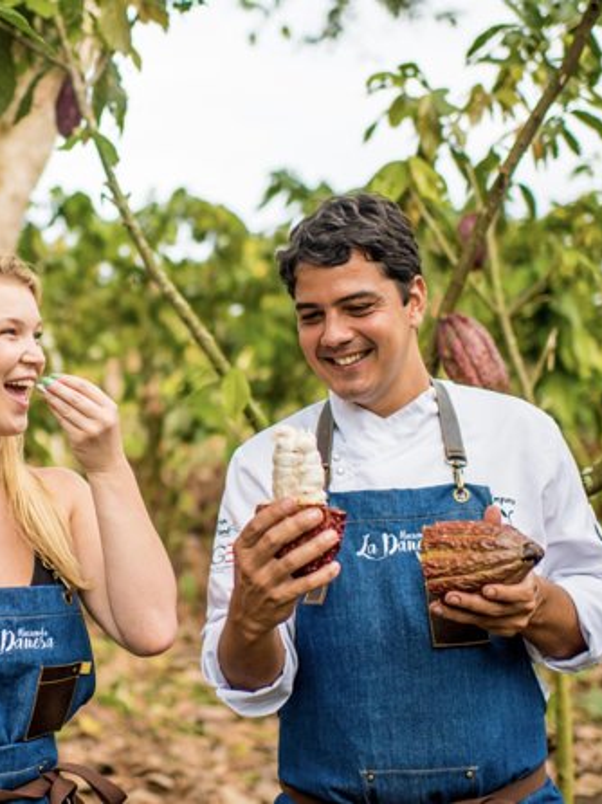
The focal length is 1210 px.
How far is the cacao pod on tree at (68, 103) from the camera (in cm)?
274.1
